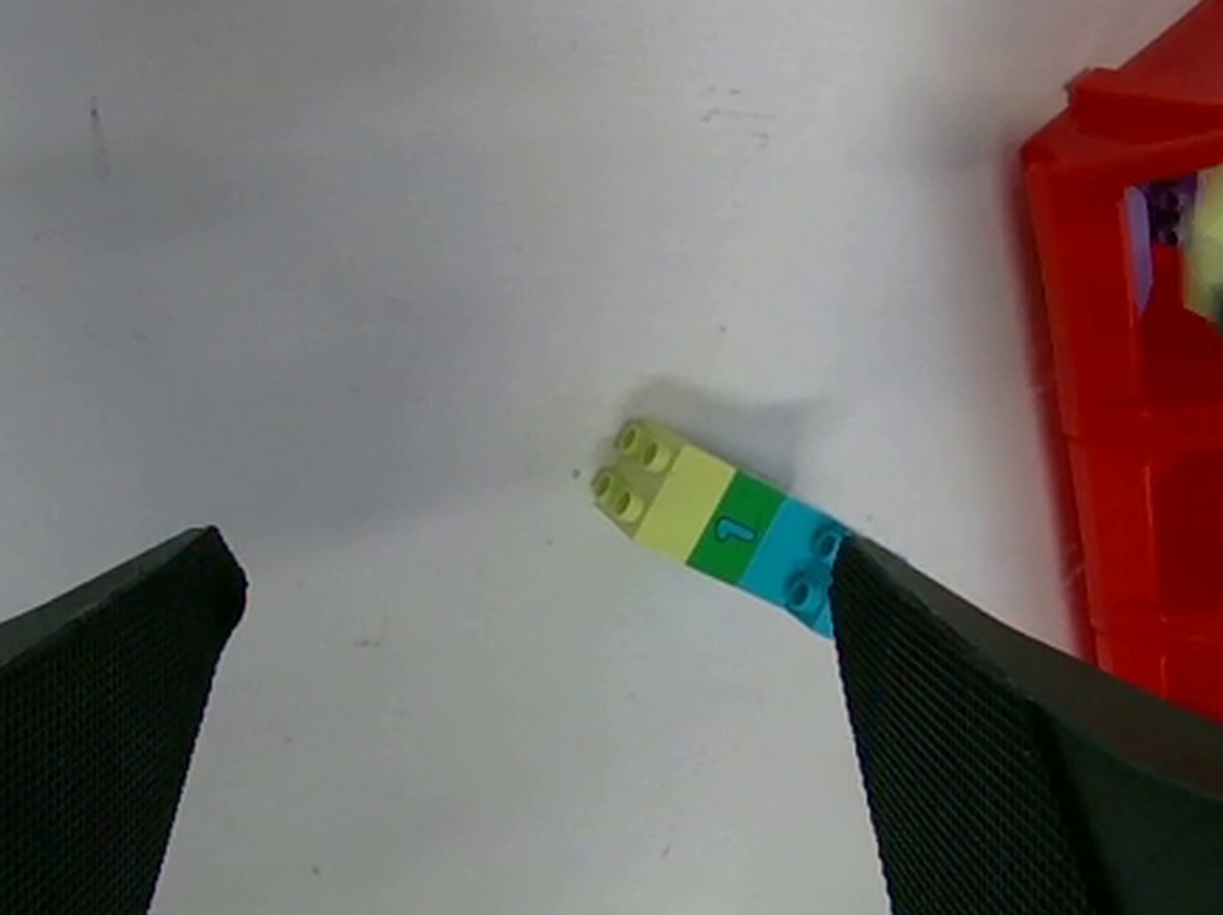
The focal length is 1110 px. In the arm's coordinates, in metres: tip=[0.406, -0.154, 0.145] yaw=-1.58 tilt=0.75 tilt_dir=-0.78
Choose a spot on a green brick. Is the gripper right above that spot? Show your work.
Green brick: at (727, 546)
Where the gripper would land: (226, 313)
Gap right in the image: about 0.127 m
Gap up in the image: about -0.079 m
Image right, in the arm's axes = (cos(yaw), sin(yaw)) = (cos(-1.58), sin(-1.58)) = (-0.009, -1.000)
Image up, in the arm's axes = (-sin(yaw), cos(yaw)) = (1.000, -0.009)
Move = gap right * image right + gap up * image up = 0.127 * (-0.009, -1.000) + (-0.079) * (1.000, -0.009) = (-0.080, -0.126) m
Target = tip + move = (0.406, -0.154) + (-0.080, -0.126) = (0.326, -0.280) m
Distance to move = sqrt((-0.080)^2 + (-0.126)^2) = 0.149 m
Lined up (within 0.02 m)? 0.149 >= 0.02, so no
